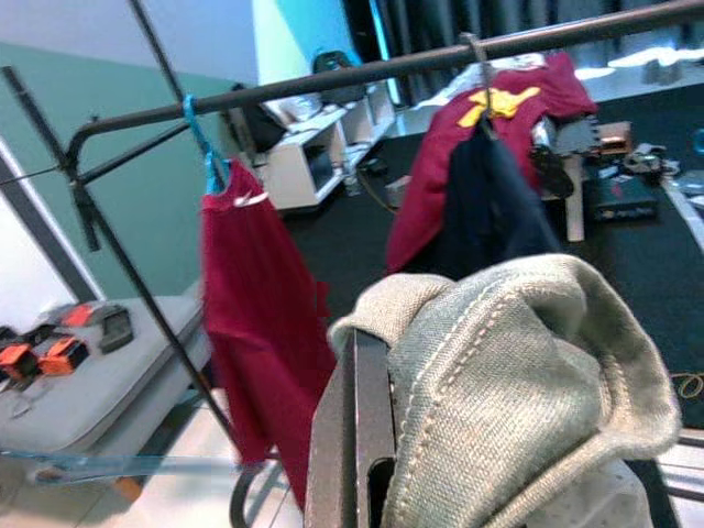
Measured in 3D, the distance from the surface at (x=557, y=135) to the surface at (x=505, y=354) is 155.1 centimetres.
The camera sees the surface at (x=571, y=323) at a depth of 8.4 centimetres.
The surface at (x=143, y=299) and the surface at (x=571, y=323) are 81.2 centimetres apart.
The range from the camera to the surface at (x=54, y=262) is 148.3 centimetres.
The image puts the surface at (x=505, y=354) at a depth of 7.2 centimetres.
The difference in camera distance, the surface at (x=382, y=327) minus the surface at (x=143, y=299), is -69.6 centimetres.
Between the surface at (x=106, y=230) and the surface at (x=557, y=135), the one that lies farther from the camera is the surface at (x=557, y=135).
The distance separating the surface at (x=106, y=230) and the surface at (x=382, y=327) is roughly 77.5 centimetres.
